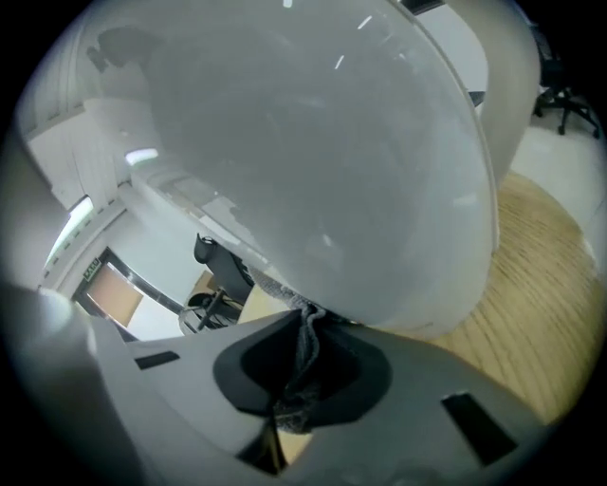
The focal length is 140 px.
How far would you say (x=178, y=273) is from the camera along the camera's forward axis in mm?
1586

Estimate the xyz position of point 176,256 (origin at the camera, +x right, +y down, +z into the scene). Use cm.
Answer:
(-181.5, 24.4, 160.5)

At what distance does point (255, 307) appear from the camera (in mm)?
319

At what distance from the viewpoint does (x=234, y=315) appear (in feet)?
2.122

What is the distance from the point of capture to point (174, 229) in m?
1.551

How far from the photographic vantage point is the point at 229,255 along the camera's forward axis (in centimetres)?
84.3

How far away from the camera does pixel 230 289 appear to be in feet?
3.326

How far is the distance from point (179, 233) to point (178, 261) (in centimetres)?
39.1

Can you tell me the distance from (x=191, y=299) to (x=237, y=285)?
12.68 inches

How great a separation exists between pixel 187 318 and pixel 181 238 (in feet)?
5.030

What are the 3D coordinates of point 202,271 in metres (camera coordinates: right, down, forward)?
(-1.497, 0.458, 1.788)

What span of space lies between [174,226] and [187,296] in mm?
980

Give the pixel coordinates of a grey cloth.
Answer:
(301, 354)

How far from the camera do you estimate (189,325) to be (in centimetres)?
57.5

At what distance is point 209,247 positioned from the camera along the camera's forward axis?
0.863 metres
